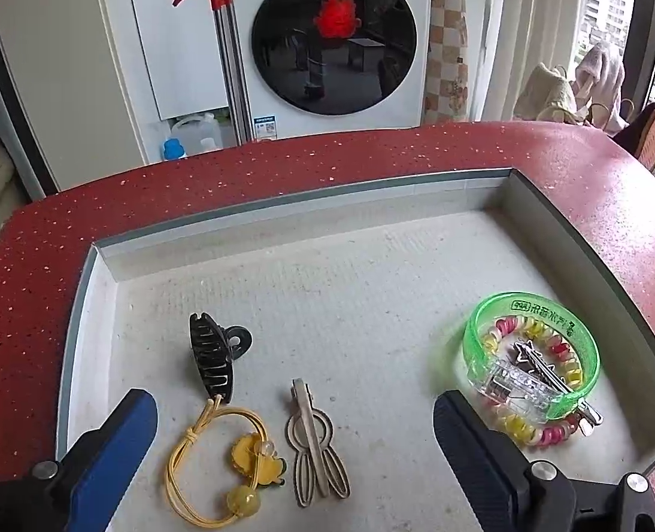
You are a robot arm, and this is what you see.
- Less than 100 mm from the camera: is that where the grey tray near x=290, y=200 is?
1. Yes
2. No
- 2
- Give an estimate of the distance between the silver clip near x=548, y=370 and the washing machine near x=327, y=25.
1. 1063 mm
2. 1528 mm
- 1
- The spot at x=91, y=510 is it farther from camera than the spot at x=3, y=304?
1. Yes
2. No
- 2
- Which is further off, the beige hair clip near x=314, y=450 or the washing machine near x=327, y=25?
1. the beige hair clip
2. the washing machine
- 2
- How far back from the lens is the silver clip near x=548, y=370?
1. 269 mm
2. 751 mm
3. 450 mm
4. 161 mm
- 4
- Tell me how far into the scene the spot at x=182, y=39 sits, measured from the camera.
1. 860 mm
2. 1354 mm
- 1
